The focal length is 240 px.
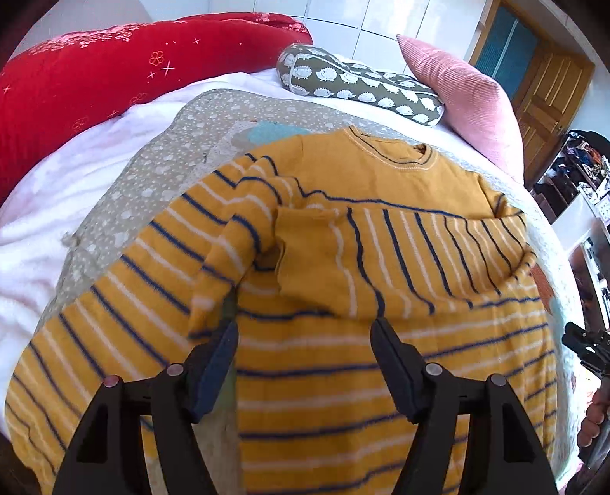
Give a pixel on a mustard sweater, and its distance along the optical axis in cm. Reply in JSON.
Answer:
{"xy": [384, 184], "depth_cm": 26.4}

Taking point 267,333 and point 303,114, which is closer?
point 267,333

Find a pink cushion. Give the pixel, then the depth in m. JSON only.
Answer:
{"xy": [462, 98], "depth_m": 0.351}

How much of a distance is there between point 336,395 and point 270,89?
48.2 cm

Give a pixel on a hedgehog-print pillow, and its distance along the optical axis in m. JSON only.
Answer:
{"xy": [361, 90], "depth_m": 0.423}

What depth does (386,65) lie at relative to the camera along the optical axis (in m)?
1.432

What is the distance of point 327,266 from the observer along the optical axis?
173mm

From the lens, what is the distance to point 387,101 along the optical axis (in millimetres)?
441

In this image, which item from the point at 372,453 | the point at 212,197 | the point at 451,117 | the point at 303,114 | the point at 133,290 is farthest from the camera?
the point at 451,117

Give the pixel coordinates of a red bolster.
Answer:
[93,87]

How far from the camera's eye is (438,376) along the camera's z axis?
2.50 inches

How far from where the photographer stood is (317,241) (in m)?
0.183

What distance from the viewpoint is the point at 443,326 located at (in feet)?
0.562

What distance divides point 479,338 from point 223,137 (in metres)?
0.374

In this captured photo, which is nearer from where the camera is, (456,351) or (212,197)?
(456,351)

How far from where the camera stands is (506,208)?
0.268 metres

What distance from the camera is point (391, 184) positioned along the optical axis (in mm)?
266

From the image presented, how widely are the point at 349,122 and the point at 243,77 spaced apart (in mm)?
255

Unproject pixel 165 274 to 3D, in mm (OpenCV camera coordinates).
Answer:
(-106, 20, 159)

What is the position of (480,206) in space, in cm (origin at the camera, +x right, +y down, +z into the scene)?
(25.7, -6.3, 27.9)

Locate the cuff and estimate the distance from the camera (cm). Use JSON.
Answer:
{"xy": [303, 246], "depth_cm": 17.3}

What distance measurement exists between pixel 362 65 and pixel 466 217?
0.499 metres
